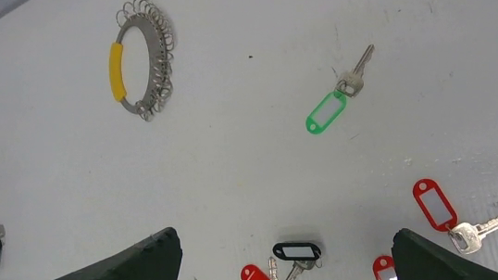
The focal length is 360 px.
If a banner gradually covered the image from the top down, which of the yellow segment at <117, 83> or the red key at <255, 278> would be hidden first?
1. the yellow segment
2. the red key
Answer: 1. the yellow segment
Suppose the yellow segment at <117, 83> is dragged straight away from the red key at <255, 278>. Which way does it move in the camera's view, right or left?
1. right
2. left
Answer: 2. left
Suppose the image is rotated 180 degrees. Which of the red key at <255, 278> or the yellow segment at <117, 83> would end up nearer the bottom edge?
1. the yellow segment
2. the red key
Answer: 1. the yellow segment
From the camera, which is not to the right of the other, the red key at <255, 278> or the yellow segment at <117, 83>?
1. the yellow segment
2. the red key
Answer: 1. the yellow segment
